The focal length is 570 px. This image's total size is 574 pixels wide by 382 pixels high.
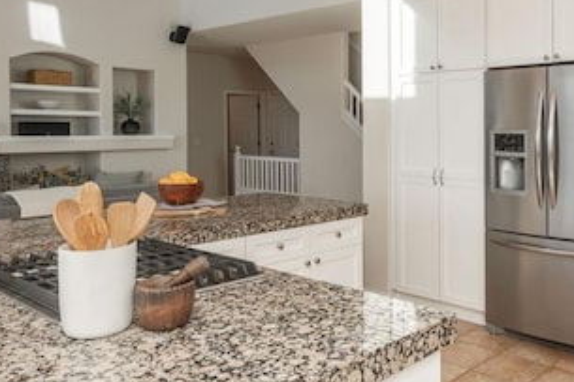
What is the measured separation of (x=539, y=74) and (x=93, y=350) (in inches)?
110

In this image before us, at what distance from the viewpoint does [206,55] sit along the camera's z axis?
394 inches

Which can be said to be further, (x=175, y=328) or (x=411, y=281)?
(x=411, y=281)

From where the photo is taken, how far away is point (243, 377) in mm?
947

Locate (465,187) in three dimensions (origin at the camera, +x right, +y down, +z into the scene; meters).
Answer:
(1.18, -0.02, 3.62)

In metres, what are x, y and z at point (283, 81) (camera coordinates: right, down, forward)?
(-0.02, -1.51, 7.90)

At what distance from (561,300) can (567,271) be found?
0.17 m

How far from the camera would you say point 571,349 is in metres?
3.16

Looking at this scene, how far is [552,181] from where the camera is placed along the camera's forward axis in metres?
3.04

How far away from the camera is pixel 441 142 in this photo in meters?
3.75

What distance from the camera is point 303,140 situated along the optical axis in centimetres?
764

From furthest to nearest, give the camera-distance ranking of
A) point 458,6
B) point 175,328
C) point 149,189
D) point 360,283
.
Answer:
point 149,189
point 458,6
point 360,283
point 175,328

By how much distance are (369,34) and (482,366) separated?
245cm

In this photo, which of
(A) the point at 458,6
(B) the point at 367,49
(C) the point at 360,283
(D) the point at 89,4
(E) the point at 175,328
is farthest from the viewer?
(D) the point at 89,4

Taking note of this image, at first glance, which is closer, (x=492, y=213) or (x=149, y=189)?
(x=492, y=213)

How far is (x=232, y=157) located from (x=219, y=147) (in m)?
0.29

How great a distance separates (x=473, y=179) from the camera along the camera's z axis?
3567 mm

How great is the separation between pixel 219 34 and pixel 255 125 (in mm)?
3186

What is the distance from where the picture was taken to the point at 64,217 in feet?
3.70

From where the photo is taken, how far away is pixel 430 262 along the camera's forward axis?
3.92 m

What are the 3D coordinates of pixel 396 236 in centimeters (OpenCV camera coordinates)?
(81, 33, 413)

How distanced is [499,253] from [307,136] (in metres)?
4.47

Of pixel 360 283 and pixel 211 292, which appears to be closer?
pixel 211 292
